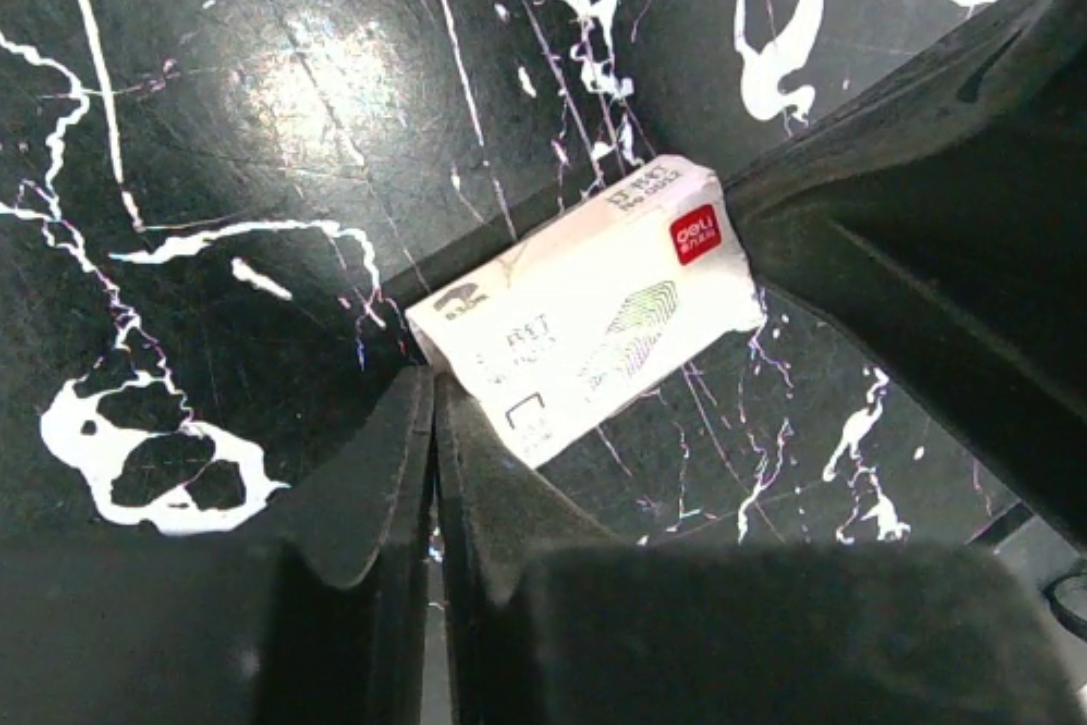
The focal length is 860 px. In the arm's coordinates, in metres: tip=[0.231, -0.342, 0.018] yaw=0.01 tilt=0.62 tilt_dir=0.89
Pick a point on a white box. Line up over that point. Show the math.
White box: at (569, 325)
Going straight down, the gripper lands at: (426, 384)
Offset right in the picture ≈ 0.017 m
Offset up in the picture ≈ 0.017 m
Picture right, in the arm's axes = (cos(yaw), sin(yaw)) = (cos(0.01), sin(0.01)) = (1.000, 0.010)
Picture up, in the arm's axes = (-sin(yaw), cos(yaw)) = (-0.010, 1.000)
Move = offset right × picture right + offset up × picture up = 0.017 × (1.000, 0.010) + 0.017 × (-0.010, 1.000) = (0.017, 0.017) m
New position = tip + move = (0.231, -0.342) + (0.017, 0.017) = (0.248, -0.325) m
Distance to move = √(0.017² + 0.017²) = 0.024 m
Lined up to begin with (within 0.02 m)? 0.024 ≥ 0.02, so no
